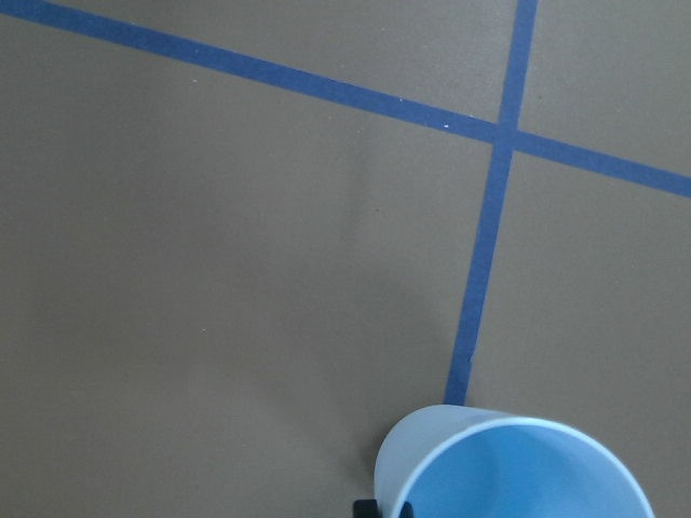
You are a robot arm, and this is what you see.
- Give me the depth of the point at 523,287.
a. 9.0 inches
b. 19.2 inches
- a. 9.0 inches
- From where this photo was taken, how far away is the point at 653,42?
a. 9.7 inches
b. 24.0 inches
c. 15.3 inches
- a. 9.7 inches
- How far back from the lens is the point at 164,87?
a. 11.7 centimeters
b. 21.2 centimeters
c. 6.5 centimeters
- b. 21.2 centimeters
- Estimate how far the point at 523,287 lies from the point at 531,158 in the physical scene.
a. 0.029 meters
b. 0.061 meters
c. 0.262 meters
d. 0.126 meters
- b. 0.061 meters
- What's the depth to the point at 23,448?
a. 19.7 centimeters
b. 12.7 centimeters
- a. 19.7 centimeters
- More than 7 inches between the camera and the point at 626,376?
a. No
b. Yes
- b. Yes
